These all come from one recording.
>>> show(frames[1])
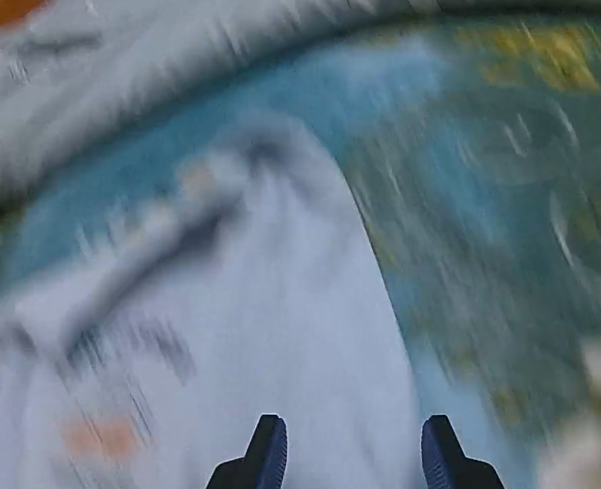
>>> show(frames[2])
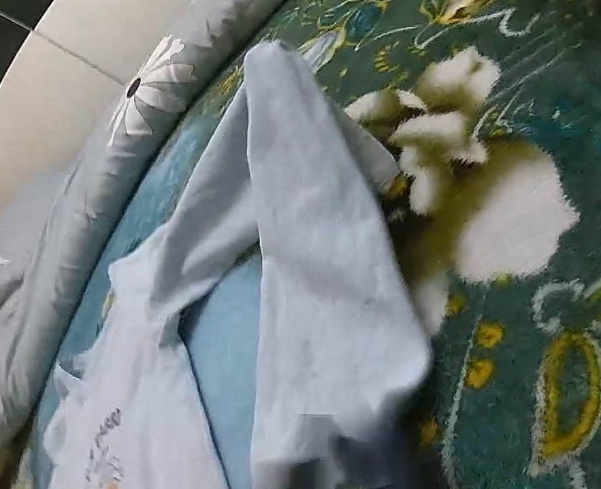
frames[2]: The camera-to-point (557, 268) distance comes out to 4.1 inches.
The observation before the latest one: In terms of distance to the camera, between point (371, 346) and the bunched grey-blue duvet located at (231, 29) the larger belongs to the bunched grey-blue duvet located at (231, 29).
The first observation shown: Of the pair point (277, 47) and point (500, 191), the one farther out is point (277, 47).
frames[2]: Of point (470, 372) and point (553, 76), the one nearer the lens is point (470, 372).
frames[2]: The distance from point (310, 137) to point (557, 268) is 3.8 inches.
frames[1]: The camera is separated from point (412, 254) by 7.9 inches.
